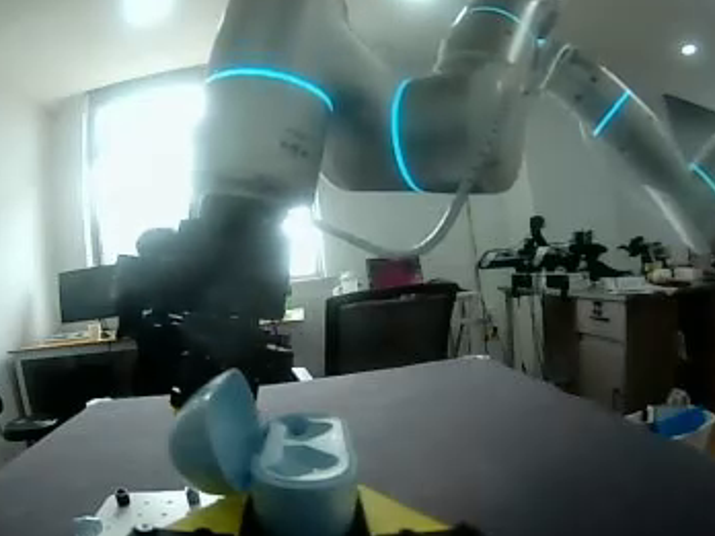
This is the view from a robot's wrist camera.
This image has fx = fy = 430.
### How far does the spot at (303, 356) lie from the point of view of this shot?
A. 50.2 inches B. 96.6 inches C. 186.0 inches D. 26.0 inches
B. 96.6 inches

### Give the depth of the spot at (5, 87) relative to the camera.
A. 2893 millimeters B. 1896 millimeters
B. 1896 millimeters

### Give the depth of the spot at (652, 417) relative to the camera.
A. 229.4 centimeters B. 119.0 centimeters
B. 119.0 centimeters

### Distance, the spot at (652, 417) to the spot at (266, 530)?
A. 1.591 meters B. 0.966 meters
A. 1.591 meters

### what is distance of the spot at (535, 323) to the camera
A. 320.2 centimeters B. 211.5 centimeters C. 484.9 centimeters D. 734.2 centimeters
B. 211.5 centimeters

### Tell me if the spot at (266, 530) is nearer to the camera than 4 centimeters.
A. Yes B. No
B. No

